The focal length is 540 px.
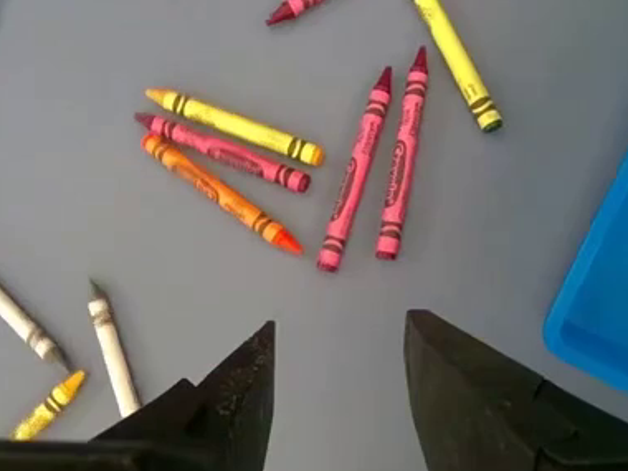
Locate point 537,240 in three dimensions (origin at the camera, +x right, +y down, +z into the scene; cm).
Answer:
(8.8, 0.2, 21.7)

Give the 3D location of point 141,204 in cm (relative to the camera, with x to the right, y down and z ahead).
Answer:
(-8.2, -1.5, 24.8)

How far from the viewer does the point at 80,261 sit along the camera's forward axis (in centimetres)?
25.0

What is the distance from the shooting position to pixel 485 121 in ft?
0.722

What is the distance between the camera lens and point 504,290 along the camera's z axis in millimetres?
217

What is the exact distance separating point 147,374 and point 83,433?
43mm

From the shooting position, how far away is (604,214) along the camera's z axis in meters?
0.163

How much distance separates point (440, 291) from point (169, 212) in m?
0.125

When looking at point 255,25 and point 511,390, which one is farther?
point 255,25

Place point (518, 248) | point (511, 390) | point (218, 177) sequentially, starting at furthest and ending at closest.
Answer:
point (218, 177) > point (518, 248) > point (511, 390)

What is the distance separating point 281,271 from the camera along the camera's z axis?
233 millimetres

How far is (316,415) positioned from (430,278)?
7.4 centimetres

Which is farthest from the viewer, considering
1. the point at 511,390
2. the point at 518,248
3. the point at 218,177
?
the point at 218,177

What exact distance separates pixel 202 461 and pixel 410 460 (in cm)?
18.5

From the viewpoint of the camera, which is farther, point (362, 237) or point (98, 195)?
point (98, 195)

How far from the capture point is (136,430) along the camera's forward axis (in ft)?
0.192

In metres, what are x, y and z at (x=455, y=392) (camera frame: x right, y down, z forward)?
(0.021, 0.023, 0.081)

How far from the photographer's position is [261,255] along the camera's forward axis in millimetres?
235

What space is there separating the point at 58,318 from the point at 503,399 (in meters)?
0.232

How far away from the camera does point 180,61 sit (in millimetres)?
255

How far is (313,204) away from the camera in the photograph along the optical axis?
0.234 meters

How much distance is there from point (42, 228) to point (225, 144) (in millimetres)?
104

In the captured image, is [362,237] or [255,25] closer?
[362,237]
